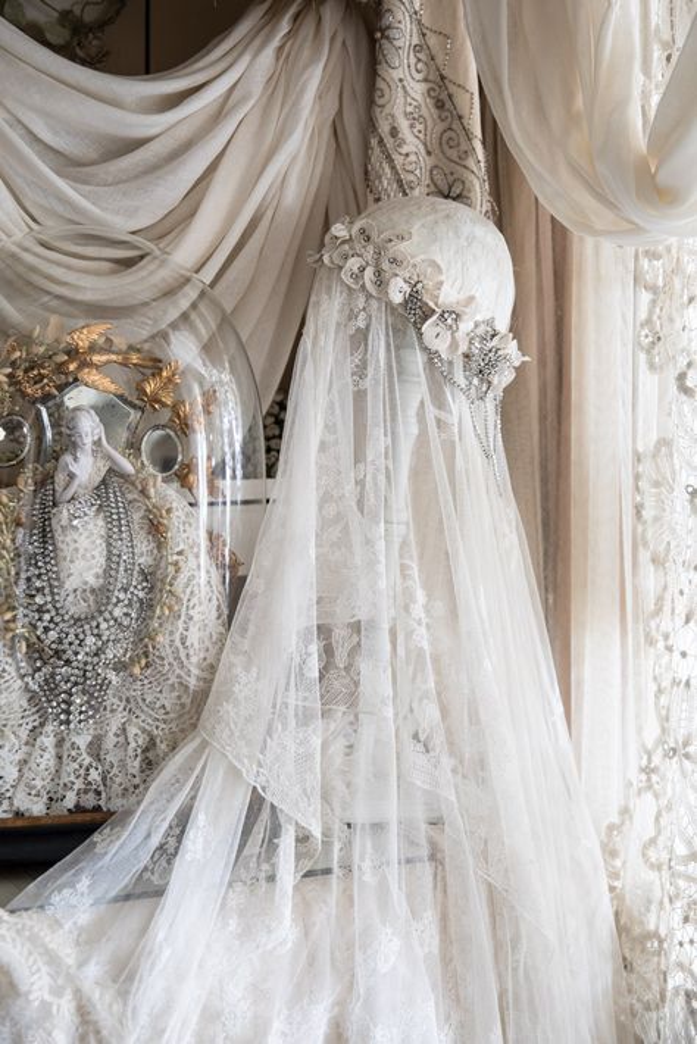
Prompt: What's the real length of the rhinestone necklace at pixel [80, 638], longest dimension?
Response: About 0.22 m.

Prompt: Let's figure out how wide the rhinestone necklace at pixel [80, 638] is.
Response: About 0.11 m.

